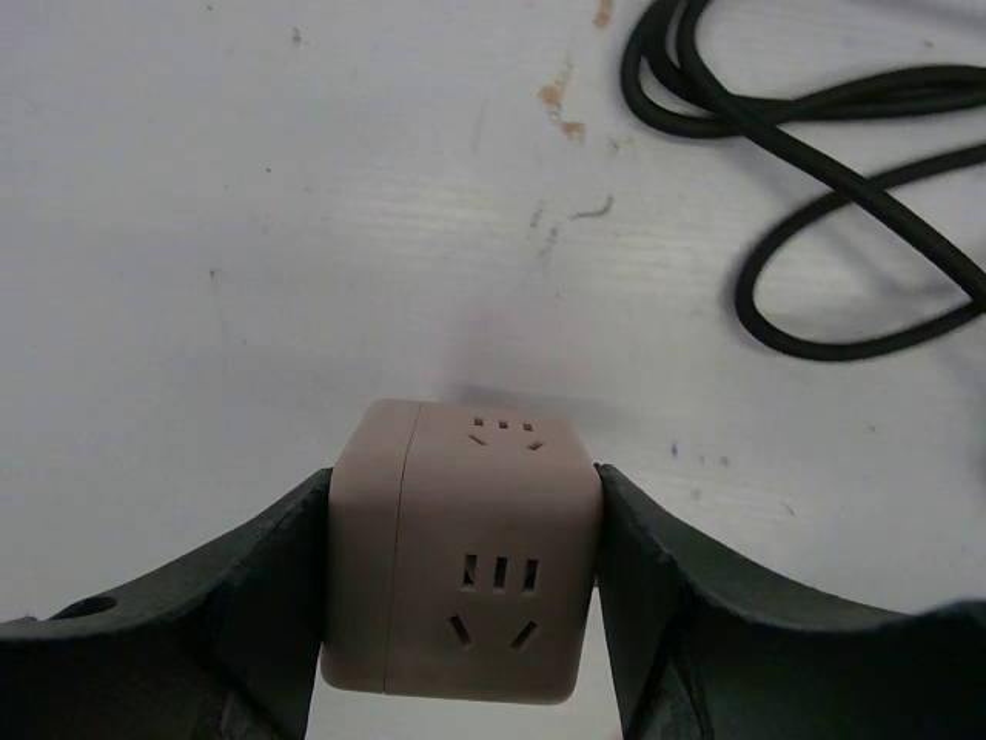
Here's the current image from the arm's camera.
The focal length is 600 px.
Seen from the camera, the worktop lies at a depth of 22.1 cm.
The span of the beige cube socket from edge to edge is 5.3 cm.
